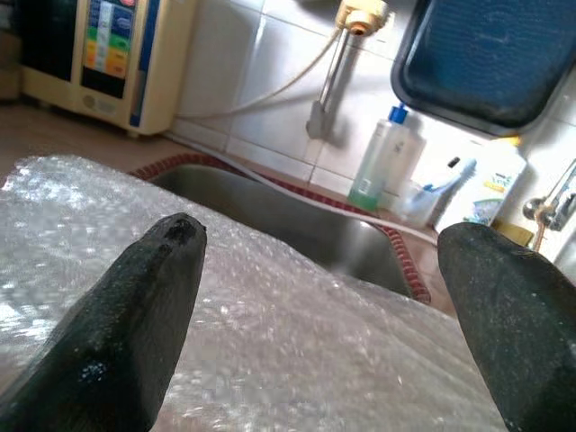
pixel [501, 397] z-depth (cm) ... 7.3
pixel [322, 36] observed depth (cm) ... 69.3
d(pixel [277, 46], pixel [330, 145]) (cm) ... 22.1
